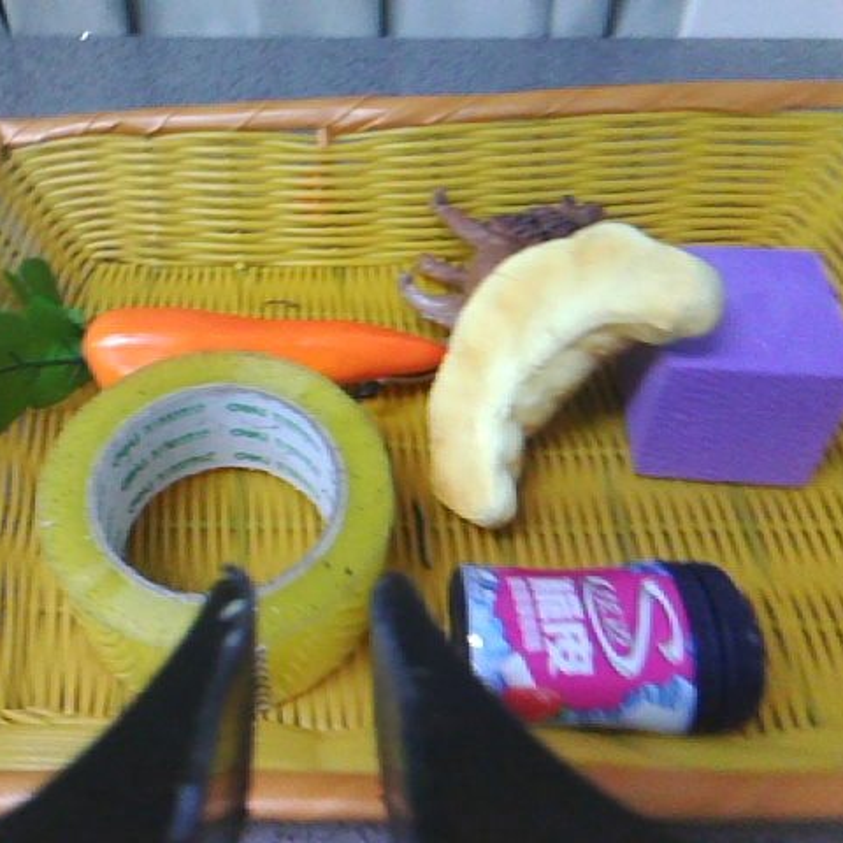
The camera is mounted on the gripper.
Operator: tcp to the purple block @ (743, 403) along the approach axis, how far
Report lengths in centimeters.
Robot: 16.9 cm
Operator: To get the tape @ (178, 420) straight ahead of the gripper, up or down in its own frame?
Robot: down
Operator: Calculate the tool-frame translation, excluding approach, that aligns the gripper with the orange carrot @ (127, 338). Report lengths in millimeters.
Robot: 64 mm to the left, 21 mm down
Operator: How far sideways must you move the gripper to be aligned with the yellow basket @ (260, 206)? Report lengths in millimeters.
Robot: 14 mm to the left
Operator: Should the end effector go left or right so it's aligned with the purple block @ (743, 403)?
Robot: right
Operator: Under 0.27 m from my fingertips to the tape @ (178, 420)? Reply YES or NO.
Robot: YES
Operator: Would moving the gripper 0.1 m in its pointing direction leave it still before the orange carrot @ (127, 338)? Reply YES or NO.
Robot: YES
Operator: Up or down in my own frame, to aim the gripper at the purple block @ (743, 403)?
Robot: down
